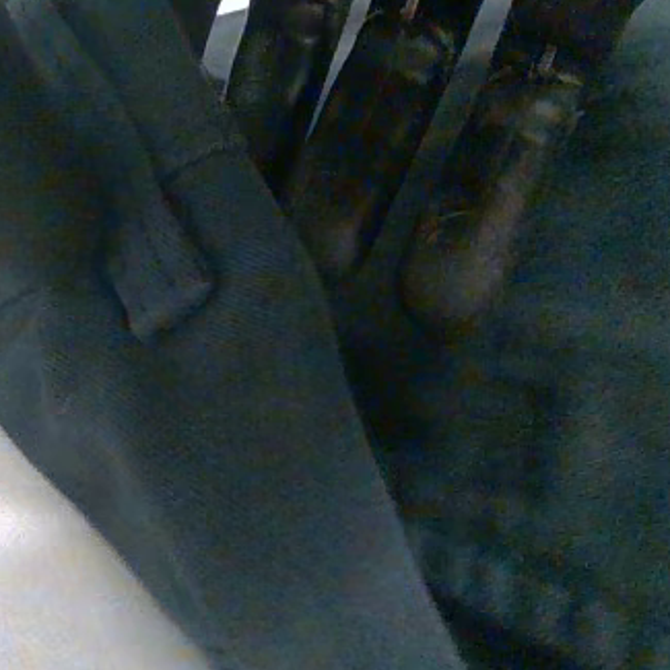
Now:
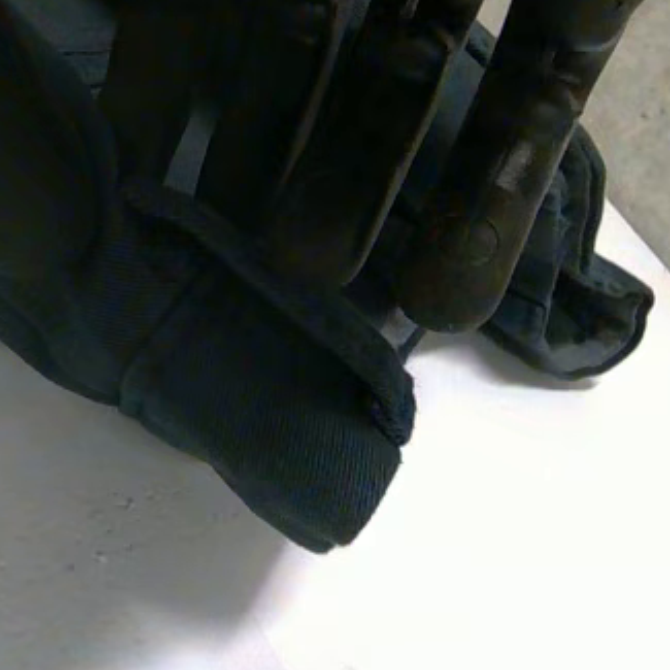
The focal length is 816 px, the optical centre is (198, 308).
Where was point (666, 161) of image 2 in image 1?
out of view
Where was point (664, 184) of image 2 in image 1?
out of view
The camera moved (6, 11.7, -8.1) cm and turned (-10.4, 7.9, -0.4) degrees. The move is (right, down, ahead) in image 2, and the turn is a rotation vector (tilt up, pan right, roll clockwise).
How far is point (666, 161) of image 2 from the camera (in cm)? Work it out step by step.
Same point in image 1: out of view, so can't triangulate
Depth ≈ 57.9 cm
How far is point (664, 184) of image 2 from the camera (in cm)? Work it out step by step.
Same point in image 1: out of view, so can't triangulate
Depth ≈ 58.1 cm
